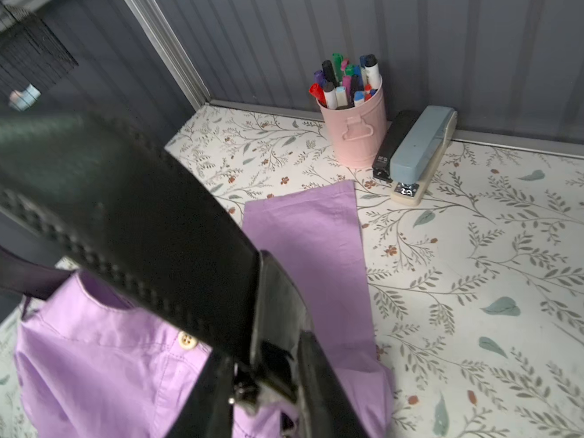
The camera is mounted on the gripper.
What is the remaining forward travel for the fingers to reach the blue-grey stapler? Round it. roughly 28 cm
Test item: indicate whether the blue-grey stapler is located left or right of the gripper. right
